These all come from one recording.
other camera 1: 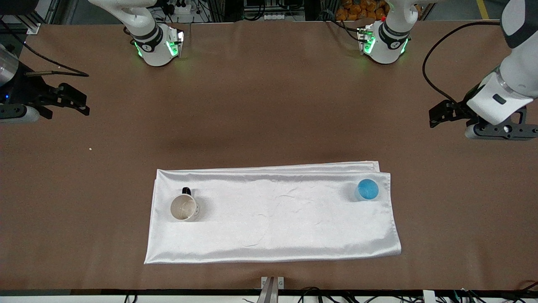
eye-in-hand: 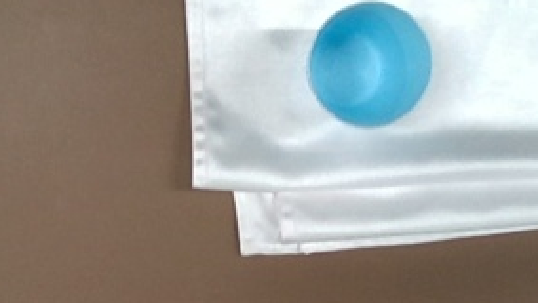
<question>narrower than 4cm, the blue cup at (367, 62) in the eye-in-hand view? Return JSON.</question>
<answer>{"estimate": false}</answer>
